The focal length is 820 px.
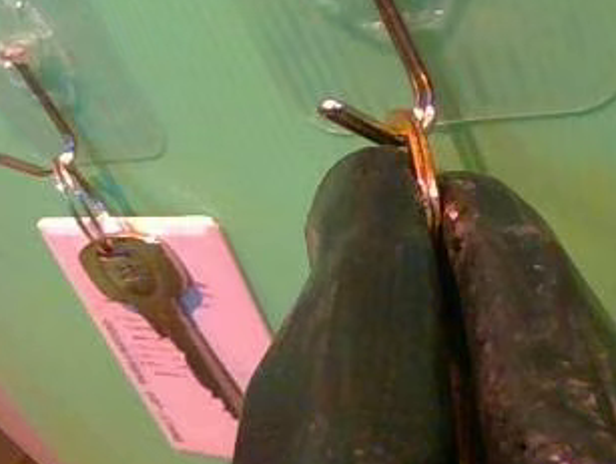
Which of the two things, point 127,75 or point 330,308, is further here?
point 127,75

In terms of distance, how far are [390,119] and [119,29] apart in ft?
0.168

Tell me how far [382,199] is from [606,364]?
0.109 ft

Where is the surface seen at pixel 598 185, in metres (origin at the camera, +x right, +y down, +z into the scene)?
(0.038, -0.006, 0.102)

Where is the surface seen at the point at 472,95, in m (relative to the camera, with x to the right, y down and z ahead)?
(0.022, -0.018, 0.104)

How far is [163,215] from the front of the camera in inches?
6.38

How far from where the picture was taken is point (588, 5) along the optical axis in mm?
87

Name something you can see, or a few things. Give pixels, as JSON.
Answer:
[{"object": "gold ring", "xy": [422, 151]}]

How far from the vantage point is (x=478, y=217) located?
8.9 cm

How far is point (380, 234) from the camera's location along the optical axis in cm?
8.1

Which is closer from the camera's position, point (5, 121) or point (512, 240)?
point (512, 240)

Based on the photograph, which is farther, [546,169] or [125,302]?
[125,302]

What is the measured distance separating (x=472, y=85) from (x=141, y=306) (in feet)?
0.340

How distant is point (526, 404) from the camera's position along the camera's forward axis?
0.062 m

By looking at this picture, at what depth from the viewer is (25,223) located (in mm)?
204

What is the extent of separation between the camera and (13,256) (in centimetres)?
22.2

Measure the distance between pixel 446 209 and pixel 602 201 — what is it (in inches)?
0.96

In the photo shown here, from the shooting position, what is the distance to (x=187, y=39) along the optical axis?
125mm
